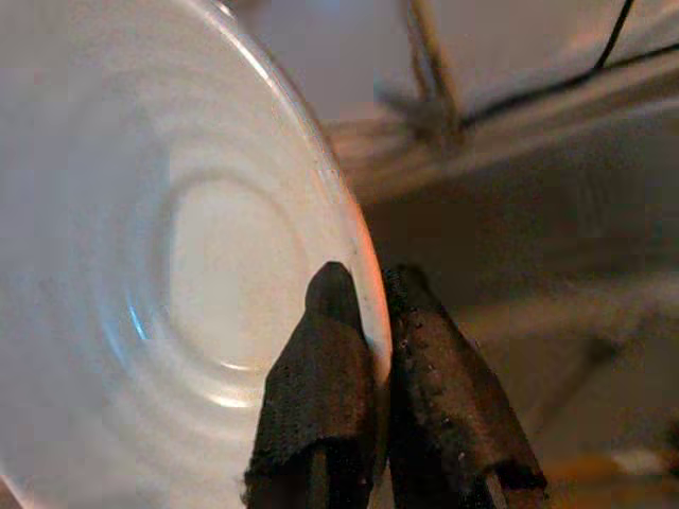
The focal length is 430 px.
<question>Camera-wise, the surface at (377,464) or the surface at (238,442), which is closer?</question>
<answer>surface at (377,464)</answer>
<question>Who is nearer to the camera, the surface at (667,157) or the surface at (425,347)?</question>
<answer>surface at (425,347)</answer>
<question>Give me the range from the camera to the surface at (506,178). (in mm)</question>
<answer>360</answer>
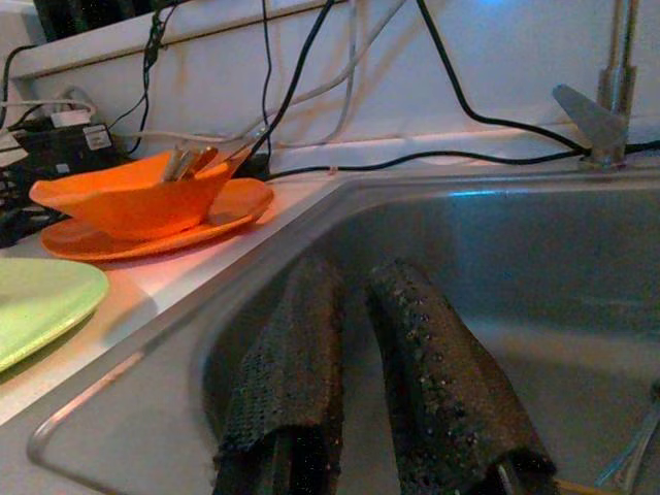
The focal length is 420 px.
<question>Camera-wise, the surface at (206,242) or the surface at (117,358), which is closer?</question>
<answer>surface at (117,358)</answer>
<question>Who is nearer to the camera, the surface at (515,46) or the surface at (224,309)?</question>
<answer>surface at (224,309)</answer>
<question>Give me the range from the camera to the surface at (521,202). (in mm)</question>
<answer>379</answer>
